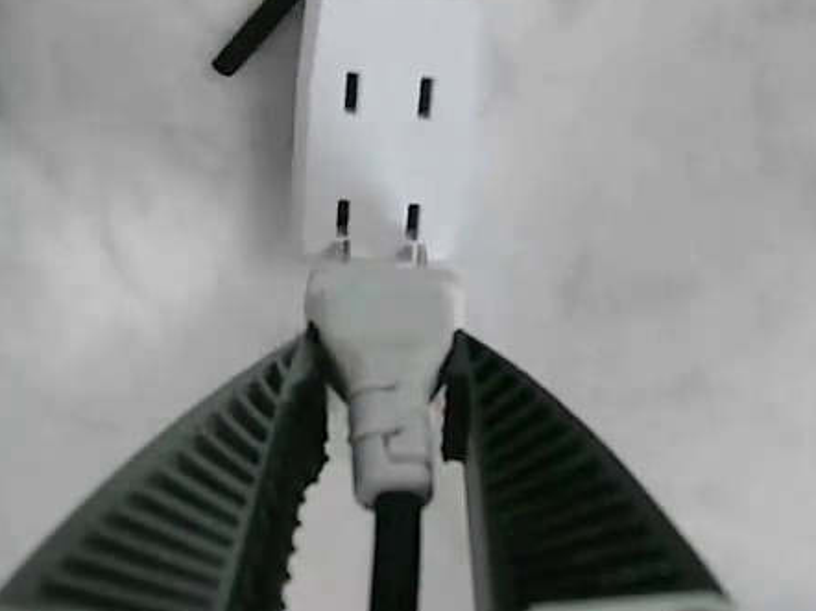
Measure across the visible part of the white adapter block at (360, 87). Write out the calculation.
Actual size ≈ 3.0 cm
Endpoints: (297, 84), (476, 95)
Apparent size = sqrt((476 - 297)^2 + (95 - 84)^2) = 179 px
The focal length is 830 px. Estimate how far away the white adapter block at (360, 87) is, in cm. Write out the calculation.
Depth = focal length * actual size / apparent size = 830 * 3.0 / 179 = 13.9 cm
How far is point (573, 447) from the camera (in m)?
0.101
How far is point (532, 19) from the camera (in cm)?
15.1
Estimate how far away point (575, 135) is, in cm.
15.9
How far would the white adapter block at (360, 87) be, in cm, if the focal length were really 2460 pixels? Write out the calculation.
Depth = focal length * actual size / apparent size = 2460 * 3.0 / 179 = 41.2 cm
